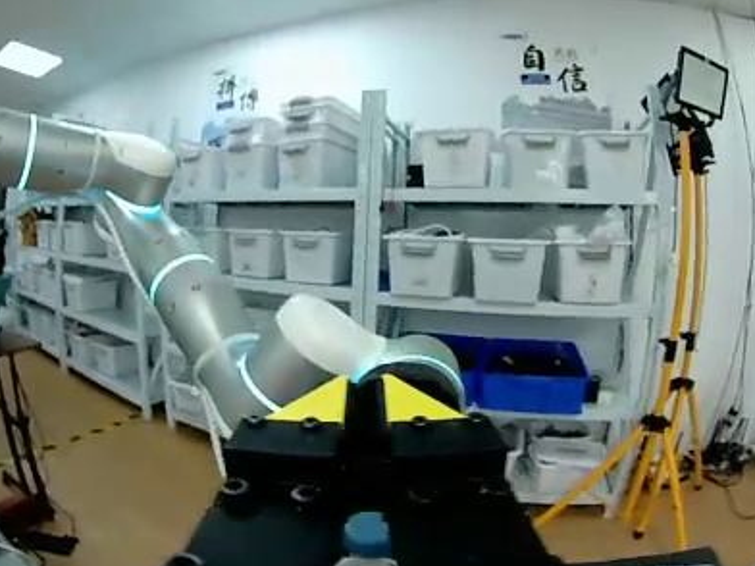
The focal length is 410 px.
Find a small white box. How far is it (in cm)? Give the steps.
Location: (314, 255)
Opposite edges: (316, 231), (316, 283)
Span in the image = 283 - 231 = 52 px
Real span ≈ 22.7 cm
Depth = focal length × real span / span in the image = 410 × 22.7 / 52 = 179.0 cm
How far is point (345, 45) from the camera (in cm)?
231.4
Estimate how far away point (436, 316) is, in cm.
205.6
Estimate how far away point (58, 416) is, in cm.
174.8
